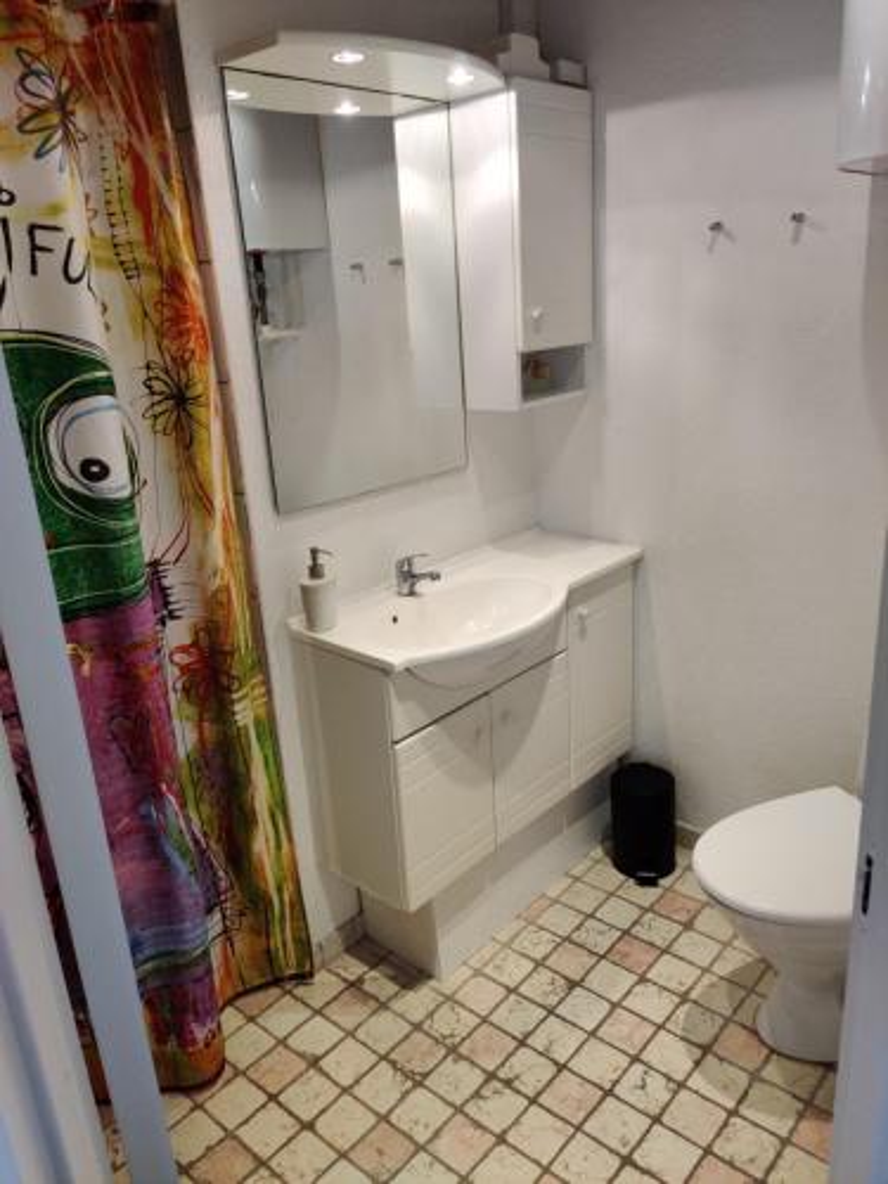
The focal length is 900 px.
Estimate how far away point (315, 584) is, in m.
2.08
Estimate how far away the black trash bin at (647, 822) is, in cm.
262.3
